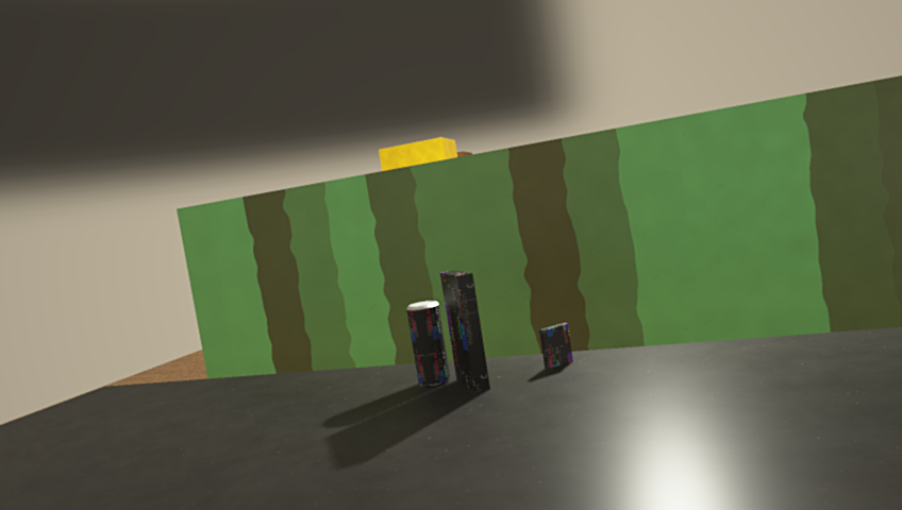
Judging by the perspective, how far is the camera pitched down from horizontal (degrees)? 4°
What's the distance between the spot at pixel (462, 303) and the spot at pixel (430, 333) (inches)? 4.0 inches
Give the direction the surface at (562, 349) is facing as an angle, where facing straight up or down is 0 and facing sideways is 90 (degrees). 90°
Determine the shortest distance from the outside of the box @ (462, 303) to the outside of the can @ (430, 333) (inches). 0.4 inches
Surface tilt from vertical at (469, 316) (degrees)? 1°
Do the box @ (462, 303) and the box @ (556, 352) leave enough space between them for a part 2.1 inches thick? Yes
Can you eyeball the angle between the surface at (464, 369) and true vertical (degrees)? 0°
